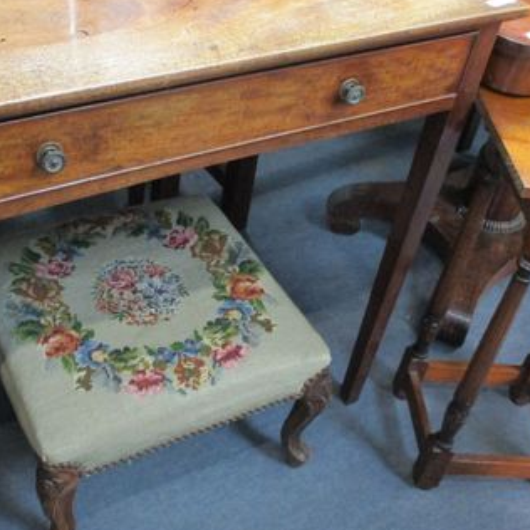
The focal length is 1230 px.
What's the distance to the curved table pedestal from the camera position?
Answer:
230 cm.
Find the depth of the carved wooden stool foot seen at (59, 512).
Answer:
165 cm.
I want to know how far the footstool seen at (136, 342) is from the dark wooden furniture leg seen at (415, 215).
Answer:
44 cm.
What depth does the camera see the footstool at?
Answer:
164 cm.
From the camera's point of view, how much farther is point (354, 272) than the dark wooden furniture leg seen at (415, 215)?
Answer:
51 cm.
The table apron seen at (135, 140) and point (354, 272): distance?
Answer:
96 cm.
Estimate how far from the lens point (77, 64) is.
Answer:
132 cm.
